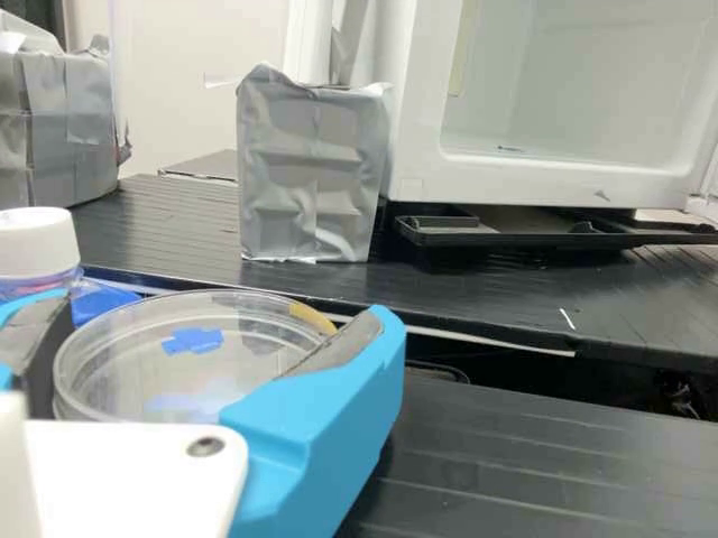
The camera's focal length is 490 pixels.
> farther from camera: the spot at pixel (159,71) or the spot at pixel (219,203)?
spot at pixel (159,71)
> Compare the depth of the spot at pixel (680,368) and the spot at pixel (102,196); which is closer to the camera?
spot at pixel (680,368)
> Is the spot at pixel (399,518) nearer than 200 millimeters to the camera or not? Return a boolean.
True
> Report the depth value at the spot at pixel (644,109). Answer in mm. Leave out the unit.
497
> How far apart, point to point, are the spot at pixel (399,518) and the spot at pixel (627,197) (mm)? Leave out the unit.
398
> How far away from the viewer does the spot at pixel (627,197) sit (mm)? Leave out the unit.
437
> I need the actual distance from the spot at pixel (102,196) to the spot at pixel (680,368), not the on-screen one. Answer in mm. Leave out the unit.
454
